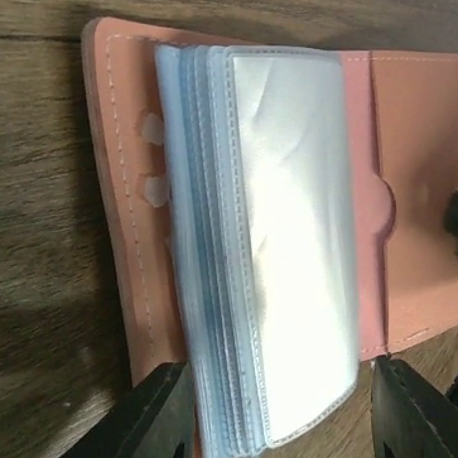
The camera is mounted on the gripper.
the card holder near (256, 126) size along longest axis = 3.6 inches
